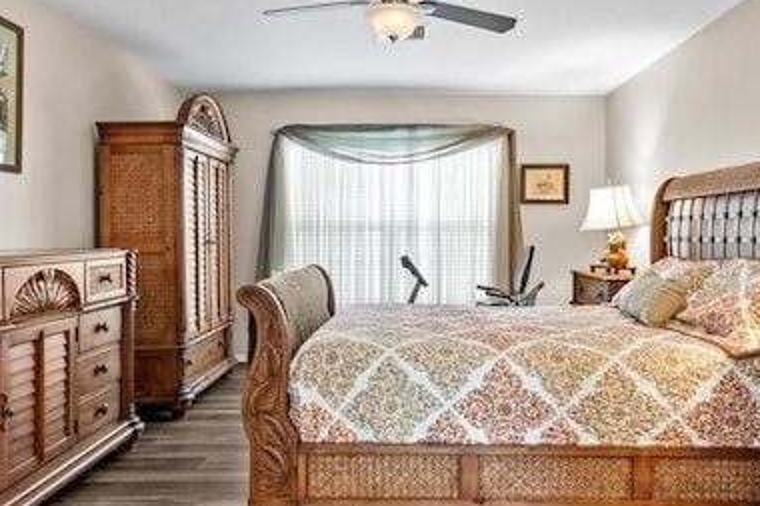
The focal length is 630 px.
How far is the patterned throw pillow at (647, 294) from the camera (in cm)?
302.3
